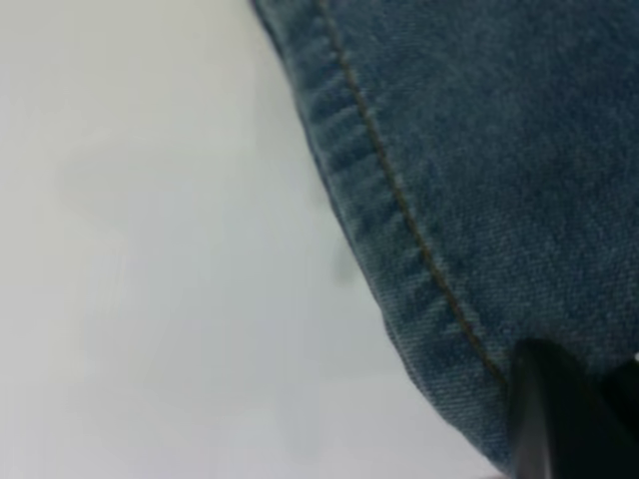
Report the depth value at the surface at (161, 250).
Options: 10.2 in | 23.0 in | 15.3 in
10.2 in
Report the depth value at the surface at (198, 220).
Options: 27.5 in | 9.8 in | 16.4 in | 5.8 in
9.8 in
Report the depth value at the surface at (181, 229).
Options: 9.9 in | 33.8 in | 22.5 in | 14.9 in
9.9 in
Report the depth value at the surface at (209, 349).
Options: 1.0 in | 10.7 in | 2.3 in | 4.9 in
10.7 in
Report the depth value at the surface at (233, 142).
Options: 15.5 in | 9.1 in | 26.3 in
9.1 in
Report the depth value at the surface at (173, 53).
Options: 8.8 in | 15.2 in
8.8 in
